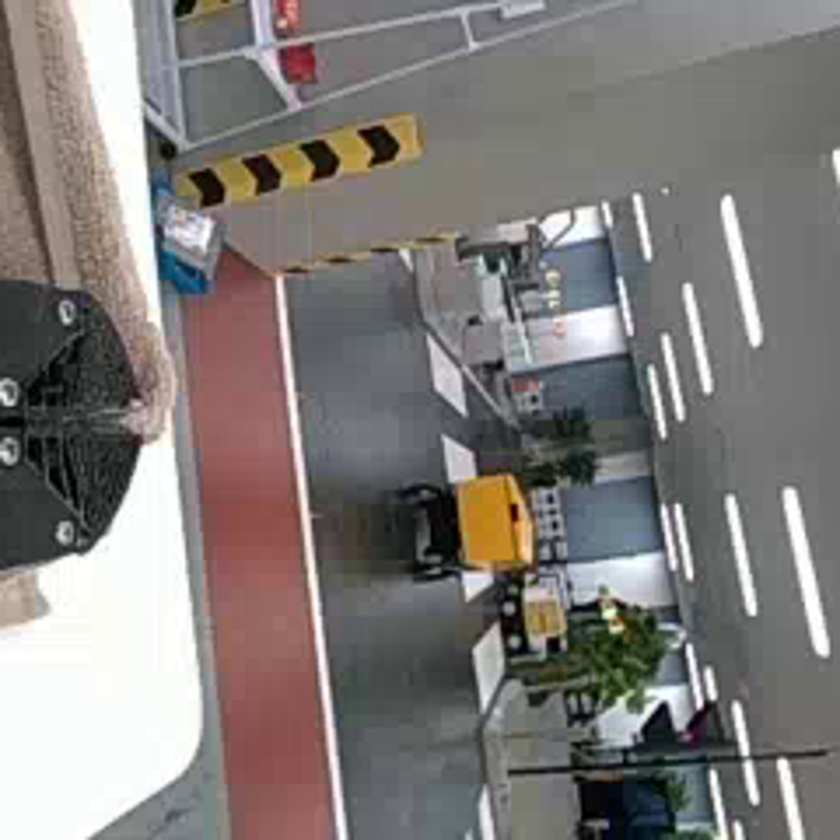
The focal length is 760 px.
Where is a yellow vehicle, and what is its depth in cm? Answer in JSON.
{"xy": [474, 523], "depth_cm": 467.9}
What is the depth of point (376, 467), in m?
4.35
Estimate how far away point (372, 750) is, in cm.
342.0
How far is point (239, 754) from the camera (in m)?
2.22
